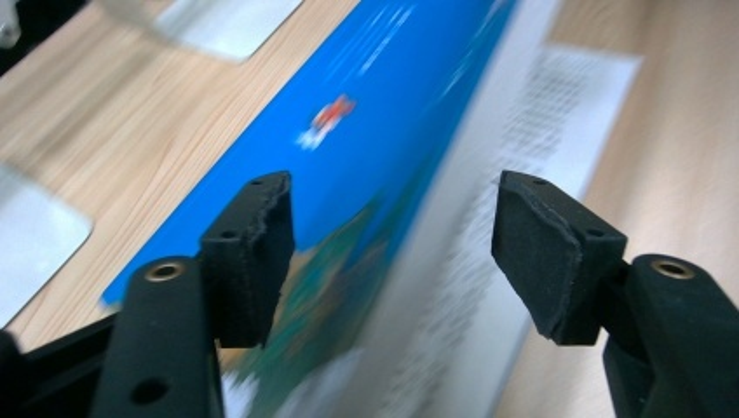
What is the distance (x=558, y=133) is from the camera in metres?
0.20

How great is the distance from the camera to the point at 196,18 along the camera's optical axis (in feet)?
1.11

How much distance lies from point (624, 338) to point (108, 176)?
0.979 ft

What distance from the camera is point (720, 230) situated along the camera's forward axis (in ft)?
0.54

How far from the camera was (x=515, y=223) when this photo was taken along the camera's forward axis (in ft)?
0.32

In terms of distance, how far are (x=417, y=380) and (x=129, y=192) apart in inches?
8.45

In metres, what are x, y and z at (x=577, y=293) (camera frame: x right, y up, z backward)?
(0.042, -0.017, -0.076)

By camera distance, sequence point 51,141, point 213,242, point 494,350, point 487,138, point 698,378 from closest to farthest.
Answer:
point 698,378, point 213,242, point 494,350, point 487,138, point 51,141

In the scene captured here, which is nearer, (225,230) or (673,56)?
(225,230)

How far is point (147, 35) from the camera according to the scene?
13.49 inches

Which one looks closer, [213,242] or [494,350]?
[213,242]

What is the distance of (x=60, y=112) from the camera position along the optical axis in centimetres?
30.8

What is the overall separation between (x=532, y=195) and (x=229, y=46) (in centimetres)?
29.3

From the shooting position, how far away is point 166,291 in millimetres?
66

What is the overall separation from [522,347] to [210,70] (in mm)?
288

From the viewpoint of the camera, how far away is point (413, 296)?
0.576 ft

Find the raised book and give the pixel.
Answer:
(375, 131)

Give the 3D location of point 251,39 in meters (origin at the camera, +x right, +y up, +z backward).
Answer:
(-0.095, 0.138, -0.304)
